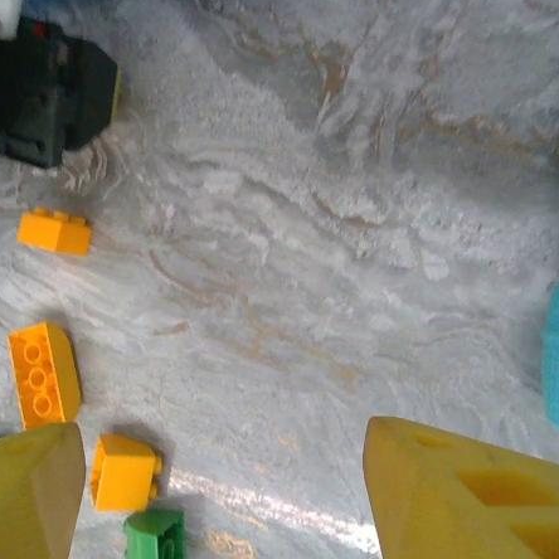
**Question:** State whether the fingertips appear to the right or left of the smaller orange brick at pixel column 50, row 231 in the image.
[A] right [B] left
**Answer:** A

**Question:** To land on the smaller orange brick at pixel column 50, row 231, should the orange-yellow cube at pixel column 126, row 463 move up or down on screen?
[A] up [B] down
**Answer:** A

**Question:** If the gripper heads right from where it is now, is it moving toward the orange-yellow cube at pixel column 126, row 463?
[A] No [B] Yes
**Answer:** A

